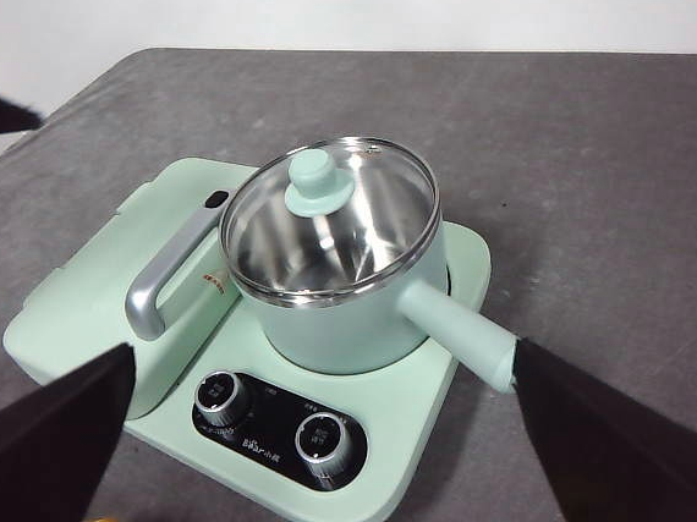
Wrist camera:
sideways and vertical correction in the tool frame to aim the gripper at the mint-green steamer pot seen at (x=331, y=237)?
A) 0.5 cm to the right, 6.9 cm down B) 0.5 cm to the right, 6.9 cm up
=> A
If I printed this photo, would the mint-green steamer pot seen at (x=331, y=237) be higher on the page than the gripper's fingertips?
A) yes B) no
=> A
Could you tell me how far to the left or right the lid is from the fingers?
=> 1.1 cm to the right.
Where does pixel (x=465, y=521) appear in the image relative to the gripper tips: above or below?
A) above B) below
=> B
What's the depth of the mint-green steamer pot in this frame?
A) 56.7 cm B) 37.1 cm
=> B
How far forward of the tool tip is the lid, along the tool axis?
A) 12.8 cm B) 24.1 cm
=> B
